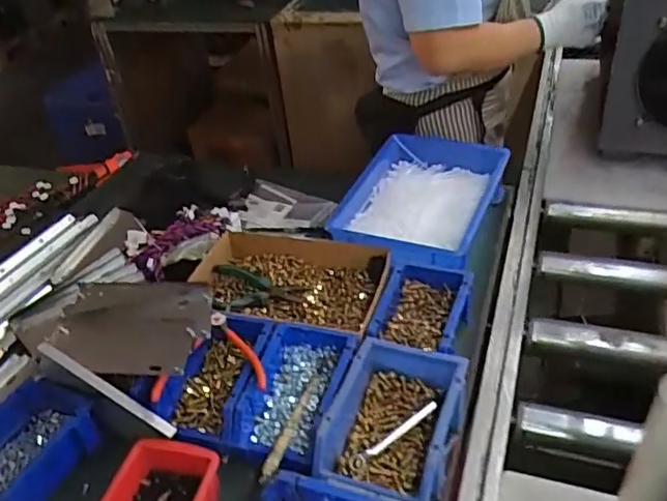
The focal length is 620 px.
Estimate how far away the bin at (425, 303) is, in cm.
78.2
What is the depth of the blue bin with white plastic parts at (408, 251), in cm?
97.0
